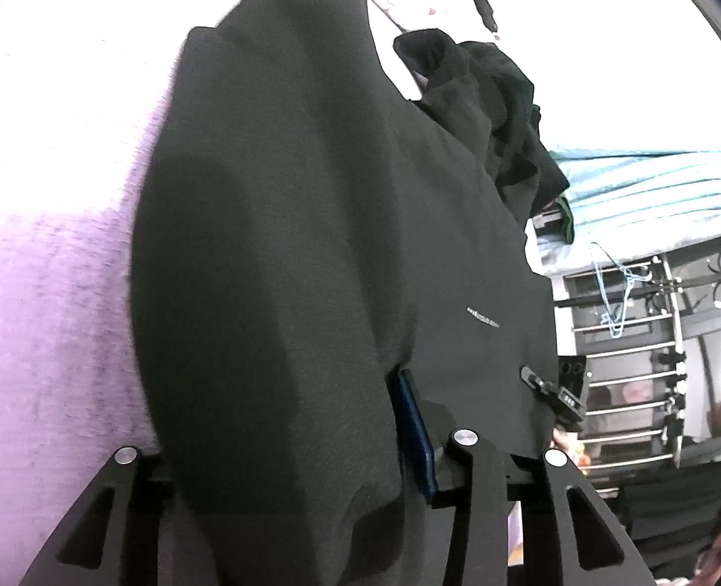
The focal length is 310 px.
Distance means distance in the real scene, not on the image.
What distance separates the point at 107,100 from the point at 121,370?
0.10m

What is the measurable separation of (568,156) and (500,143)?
1.28 m

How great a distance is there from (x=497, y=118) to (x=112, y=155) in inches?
22.64

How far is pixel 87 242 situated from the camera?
0.06 m

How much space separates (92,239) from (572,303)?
3.943ft

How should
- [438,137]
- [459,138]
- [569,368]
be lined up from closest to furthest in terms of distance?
1. [438,137]
2. [459,138]
3. [569,368]

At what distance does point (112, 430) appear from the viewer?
0.198 ft

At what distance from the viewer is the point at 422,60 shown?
323 millimetres

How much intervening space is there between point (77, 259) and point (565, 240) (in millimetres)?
1407

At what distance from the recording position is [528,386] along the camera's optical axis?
325mm

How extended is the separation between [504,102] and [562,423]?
1.825ft

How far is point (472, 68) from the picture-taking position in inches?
15.35

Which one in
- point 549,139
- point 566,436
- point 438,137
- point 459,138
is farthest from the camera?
point 549,139

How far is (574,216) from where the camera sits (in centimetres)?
110.9

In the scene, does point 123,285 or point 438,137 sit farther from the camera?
point 438,137

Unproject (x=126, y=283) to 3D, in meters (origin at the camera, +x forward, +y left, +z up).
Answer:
(0.070, 0.066, 0.003)

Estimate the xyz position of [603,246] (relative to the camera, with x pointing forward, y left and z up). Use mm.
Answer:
(1010, -1028, 205)

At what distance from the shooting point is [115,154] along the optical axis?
0.07 metres

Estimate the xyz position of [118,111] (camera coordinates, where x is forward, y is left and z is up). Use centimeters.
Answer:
(7.3, 8.6, 6.8)

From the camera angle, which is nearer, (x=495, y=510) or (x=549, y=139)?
(x=495, y=510)

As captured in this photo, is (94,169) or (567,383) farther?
(567,383)

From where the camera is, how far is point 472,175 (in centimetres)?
19.3

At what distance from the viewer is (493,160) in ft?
1.04
